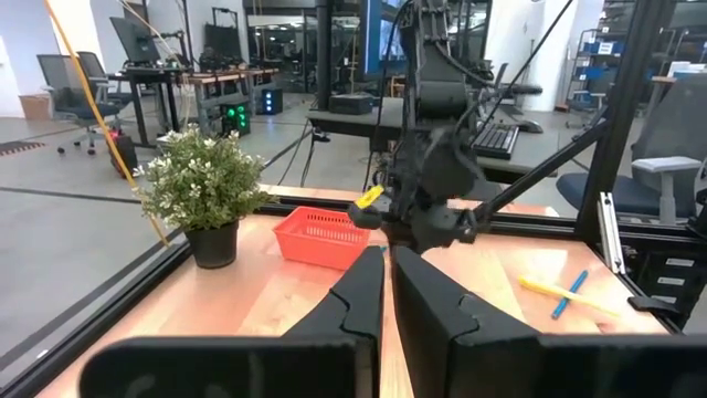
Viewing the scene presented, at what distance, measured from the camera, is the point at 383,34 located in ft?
3.659

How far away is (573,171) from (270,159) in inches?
109.55

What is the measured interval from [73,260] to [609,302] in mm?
2650

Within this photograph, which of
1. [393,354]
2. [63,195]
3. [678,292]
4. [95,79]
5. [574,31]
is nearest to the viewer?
[393,354]

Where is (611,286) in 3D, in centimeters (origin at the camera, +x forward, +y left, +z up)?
(56.8, -40.9, -13.5)

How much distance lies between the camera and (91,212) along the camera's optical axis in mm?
2742

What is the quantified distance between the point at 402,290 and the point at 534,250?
0.670 m

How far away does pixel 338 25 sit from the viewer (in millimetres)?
1198

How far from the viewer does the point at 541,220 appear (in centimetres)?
75.2

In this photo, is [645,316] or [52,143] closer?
[645,316]

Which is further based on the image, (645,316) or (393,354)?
(645,316)

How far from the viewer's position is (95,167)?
368.8 centimetres

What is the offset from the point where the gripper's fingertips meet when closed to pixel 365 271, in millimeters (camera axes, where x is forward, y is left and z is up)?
(-24, 8, 3)

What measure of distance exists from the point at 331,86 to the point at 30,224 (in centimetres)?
267.4

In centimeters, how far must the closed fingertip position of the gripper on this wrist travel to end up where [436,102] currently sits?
37.2

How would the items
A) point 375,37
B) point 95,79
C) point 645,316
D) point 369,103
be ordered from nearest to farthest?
1. point 645,316
2. point 375,37
3. point 369,103
4. point 95,79

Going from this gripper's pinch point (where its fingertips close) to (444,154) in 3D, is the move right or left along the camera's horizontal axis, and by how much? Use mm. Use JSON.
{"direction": "right", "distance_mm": 86}

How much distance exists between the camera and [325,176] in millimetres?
3251

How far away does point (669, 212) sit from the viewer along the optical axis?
1.552 meters

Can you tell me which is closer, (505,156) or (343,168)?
(505,156)

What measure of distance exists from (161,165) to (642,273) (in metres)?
0.888

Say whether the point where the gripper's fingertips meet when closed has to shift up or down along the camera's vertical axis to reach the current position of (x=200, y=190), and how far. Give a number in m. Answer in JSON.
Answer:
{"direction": "up", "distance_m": 0.035}

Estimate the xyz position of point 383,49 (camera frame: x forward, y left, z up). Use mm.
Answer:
(1128, -87, 484)

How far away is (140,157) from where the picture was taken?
3.661 meters

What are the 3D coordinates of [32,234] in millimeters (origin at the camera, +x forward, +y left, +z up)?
(2408, 2203, -221)

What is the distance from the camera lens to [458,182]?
15.60 inches

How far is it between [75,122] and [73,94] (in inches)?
12.21
